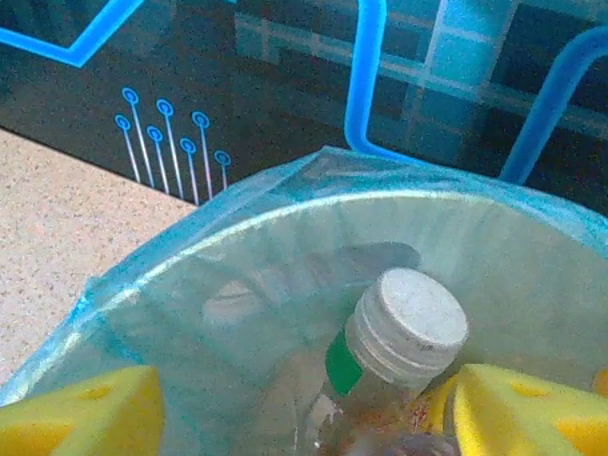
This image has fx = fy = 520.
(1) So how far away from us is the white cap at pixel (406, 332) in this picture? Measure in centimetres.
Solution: 19.2 cm
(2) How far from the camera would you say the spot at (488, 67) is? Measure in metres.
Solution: 0.305 m
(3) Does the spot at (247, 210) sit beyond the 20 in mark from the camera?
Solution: no
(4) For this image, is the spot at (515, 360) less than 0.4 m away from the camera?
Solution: yes
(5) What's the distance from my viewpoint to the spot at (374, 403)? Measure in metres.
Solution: 0.209 m
